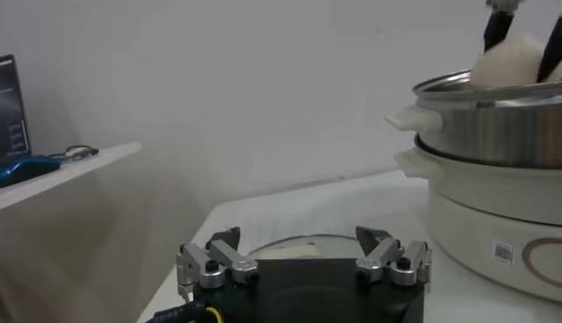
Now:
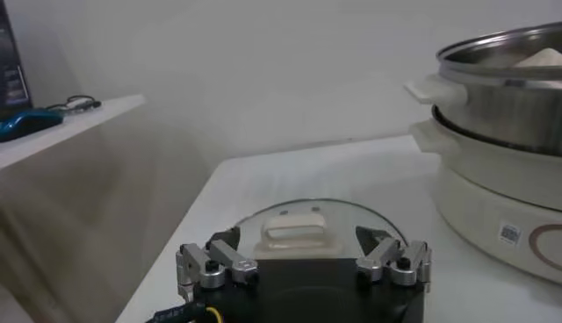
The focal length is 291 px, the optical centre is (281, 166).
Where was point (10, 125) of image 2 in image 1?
[8, 172]
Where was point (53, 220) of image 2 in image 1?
[41, 275]
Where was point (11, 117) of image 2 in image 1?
[10, 164]
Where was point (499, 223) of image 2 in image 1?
[491, 242]
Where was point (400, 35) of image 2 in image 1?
[381, 78]
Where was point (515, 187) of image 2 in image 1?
[500, 204]
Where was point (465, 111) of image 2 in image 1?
[443, 135]
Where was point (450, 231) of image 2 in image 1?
[447, 257]
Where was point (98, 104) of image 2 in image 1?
[96, 151]
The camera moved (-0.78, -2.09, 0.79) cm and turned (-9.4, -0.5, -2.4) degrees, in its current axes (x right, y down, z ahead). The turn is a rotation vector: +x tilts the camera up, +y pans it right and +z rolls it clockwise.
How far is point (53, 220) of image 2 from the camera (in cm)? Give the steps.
Same point in image 1: (41, 275)
Lens distortion: small
Without the rotation = (41, 275) rotated by (9.4, 0.5, 2.4) degrees = (52, 213)
Shift in y = 213 − 220 = -7 px, too small to triangulate
Estimated depth ≈ 99.2 cm
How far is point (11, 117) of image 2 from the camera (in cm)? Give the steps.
Same point in image 1: (10, 164)
Lens distortion: small
Without the rotation = (10, 164) rotated by (9.4, 0.5, 2.4) degrees = (11, 104)
Shift in y = 104 − 117 = -13 px
Pixels from centre = 104 − 166 = -62 px
Depth = (focal length × move down − pixels from centre × move ahead) ÷ shift = (291 × (-2.09) − (-62) × 0.79) ÷ (-13) = (-608.19 − (-48.98)) ÷ (-13) = -559.21 ÷ (-13) = 43.0 cm
